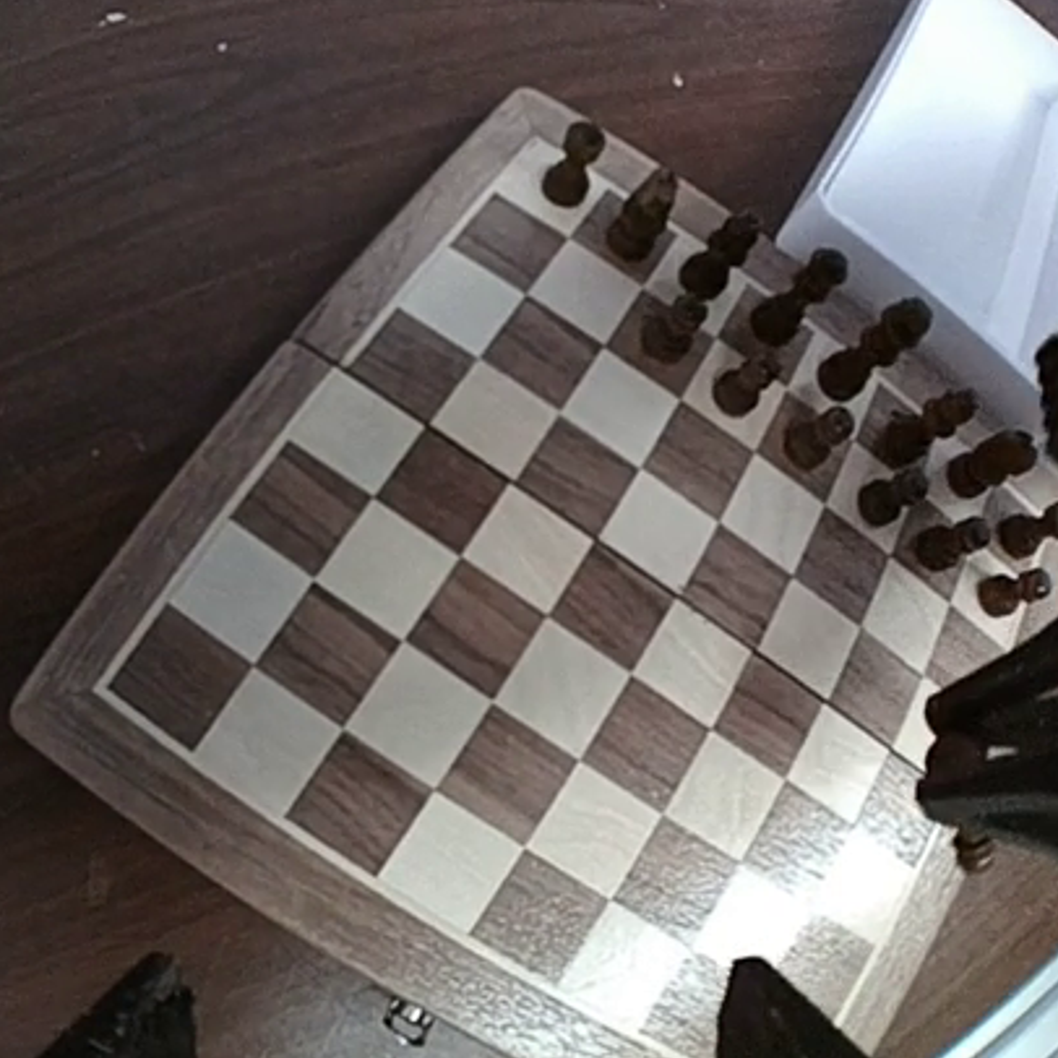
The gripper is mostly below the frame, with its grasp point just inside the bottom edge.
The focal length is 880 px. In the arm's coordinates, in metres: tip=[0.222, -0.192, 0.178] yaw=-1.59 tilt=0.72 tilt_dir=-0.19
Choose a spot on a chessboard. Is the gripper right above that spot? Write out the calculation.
Chessboard: pixel (491, 657)
Spot straight below the gripper: (380, 886)
Error right in the image: about 0.030 m
Error up in the image: about 0.066 m
Image right, in the arm's axes = (cos(yaw), sin(yaw)) = (cos(-1.59), sin(-1.59)) = (-0.019, -1.000)
Image up, in the arm's axes = (-sin(yaw), cos(yaw)) = (1.000, -0.019)
Move = error right * image right + error up * image up = 0.030 * (-0.019, -1.000) + 0.066 * (1.000, -0.019) = (0.065, -0.031) m
New position = tip + move = (0.222, -0.192) + (0.065, -0.031) = (0.287, -0.223) m
Distance to move = sqrt(0.065^2 + (-0.031)^2) = 0.072 m
Lined up (within 0.02 m)? 0.072 >= 0.02, so no
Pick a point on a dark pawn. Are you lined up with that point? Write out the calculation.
Dark pawn: pixel (566, 186)
Spot straight below the gripper: (380, 886)
Error right in the image: about 0.055 m
Error up in the image: about 0.226 m
Image right, in the arm's axes = (cos(yaw), sin(yaw)) = (cos(-1.59), sin(-1.59)) = (-0.019, -1.000)
Image up, in the arm's axes = (-sin(yaw), cos(yaw)) = (1.000, -0.019)
Move = error right * image right + error up * image up = 0.055 * (-0.019, -1.000) + 0.226 * (1.000, -0.019) = (0.225, -0.059) m
New position = tip + move = (0.222, -0.192) + (0.225, -0.059) = (0.447, -0.251) m
Distance to move = sqrt(0.225^2 + (-0.059)^2) = 0.233 m
Lined up (within 0.02 m)? 0.233 >= 0.02, so no
